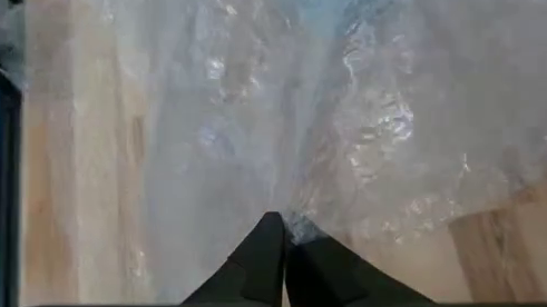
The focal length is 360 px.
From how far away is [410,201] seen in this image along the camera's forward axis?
0.607 feet

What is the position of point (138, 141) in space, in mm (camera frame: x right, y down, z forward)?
(-89, -8, 234)

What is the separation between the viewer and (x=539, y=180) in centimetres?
17.4

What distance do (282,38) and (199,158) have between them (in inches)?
3.57

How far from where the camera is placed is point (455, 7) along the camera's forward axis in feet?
0.68

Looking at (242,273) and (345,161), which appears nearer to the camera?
(242,273)

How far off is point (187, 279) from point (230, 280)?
0.502 ft

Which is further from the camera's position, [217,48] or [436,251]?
[217,48]

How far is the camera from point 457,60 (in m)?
0.20

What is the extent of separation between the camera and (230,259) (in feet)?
0.23

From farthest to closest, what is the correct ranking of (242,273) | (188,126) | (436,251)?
(188,126), (436,251), (242,273)

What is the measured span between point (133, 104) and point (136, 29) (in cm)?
6.0

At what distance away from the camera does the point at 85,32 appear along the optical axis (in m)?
0.28

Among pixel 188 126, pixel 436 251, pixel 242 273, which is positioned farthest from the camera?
pixel 188 126

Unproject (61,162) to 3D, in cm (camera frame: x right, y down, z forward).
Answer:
(-15.0, 0.7, 24.6)

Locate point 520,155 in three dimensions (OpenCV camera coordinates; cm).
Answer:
(11.8, 0.1, 17.9)

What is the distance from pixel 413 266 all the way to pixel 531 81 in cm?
10.9

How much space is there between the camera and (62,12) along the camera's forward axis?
0.951 feet

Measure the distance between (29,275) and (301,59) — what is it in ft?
0.74

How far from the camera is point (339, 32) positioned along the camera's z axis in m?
0.22

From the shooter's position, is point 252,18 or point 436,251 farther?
point 252,18

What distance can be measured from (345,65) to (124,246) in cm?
17.2

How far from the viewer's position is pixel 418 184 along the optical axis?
18.6 cm
